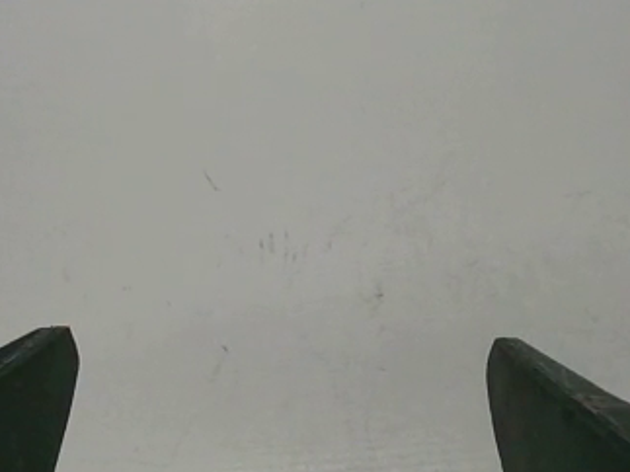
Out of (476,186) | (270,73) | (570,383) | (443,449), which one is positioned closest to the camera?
(570,383)

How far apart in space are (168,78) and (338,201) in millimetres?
155

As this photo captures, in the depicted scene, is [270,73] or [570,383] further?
[270,73]

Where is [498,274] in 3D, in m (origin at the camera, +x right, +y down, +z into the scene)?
(0.109, 0.023, 0.456)

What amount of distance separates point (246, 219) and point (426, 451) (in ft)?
0.584

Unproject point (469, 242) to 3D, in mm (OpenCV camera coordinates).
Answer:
(93, 4, 467)

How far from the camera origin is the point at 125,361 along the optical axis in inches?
17.39

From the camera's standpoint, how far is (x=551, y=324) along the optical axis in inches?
17.30

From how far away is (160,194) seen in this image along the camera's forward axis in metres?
0.494

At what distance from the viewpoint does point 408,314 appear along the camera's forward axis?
1.465 feet

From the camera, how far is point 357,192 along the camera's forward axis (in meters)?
0.487

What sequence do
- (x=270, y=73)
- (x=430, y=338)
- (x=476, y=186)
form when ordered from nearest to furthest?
(x=430, y=338)
(x=476, y=186)
(x=270, y=73)

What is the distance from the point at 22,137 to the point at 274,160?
17.5 cm

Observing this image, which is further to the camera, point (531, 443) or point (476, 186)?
point (476, 186)

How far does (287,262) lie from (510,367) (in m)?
0.337

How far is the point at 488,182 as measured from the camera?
0.485 m

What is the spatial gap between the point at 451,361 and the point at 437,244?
0.074m

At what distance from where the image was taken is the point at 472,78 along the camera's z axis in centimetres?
52.3

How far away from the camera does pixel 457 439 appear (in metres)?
0.412

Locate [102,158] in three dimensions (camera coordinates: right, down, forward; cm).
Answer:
(-14.1, -5.1, 50.9)

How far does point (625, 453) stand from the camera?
0.087 meters

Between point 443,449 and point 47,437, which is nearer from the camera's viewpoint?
point 47,437

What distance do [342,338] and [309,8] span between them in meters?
0.253
